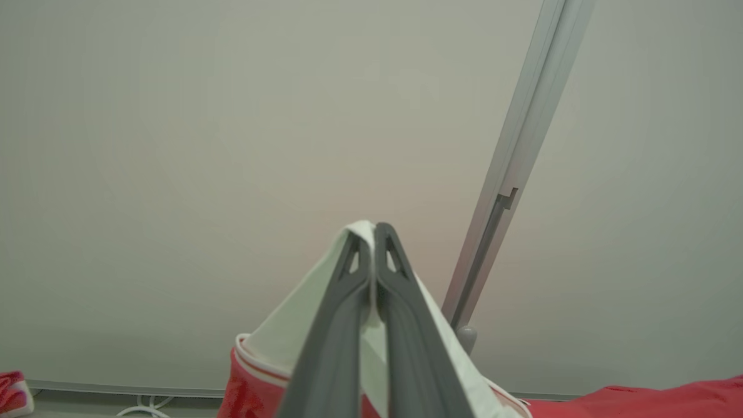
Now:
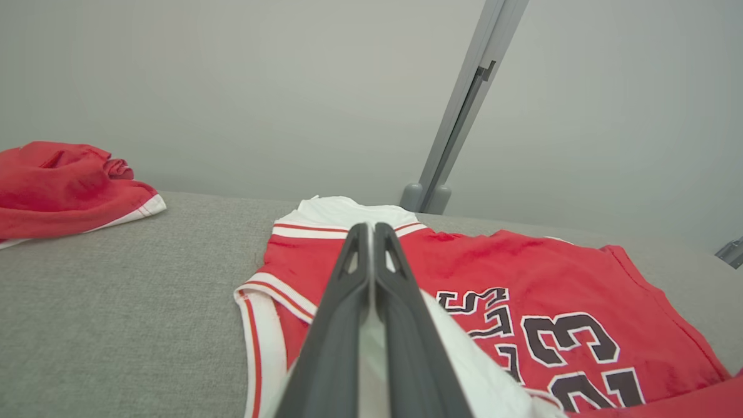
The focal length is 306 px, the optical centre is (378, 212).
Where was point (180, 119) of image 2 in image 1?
[142, 268]
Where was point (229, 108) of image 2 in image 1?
[202, 254]
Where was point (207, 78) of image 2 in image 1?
[178, 223]
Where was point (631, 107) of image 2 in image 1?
[674, 226]
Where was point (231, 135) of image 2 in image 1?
[203, 284]
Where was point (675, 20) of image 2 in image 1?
[708, 135]
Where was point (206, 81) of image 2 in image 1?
[176, 226]
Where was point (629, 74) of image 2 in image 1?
[667, 192]
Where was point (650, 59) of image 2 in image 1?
[687, 175]
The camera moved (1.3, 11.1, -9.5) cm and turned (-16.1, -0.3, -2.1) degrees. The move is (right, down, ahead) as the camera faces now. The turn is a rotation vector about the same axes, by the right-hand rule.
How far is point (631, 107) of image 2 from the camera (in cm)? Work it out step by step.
Same point in image 1: (674, 226)
Lens distortion: too large to triangulate
Estimated depth ≈ 59.9 cm
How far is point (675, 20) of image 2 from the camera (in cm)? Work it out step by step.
Same point in image 1: (708, 135)
Lens distortion: too large to triangulate
Estimated depth ≈ 49.9 cm
